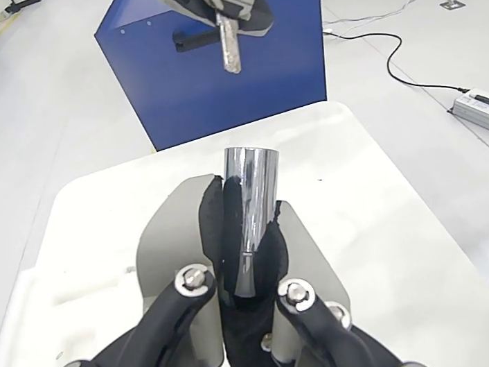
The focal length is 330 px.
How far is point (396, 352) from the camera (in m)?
0.335
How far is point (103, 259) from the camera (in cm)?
47.4
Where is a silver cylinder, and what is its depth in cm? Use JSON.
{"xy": [251, 170], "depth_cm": 11.7}
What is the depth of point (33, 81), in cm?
278.3
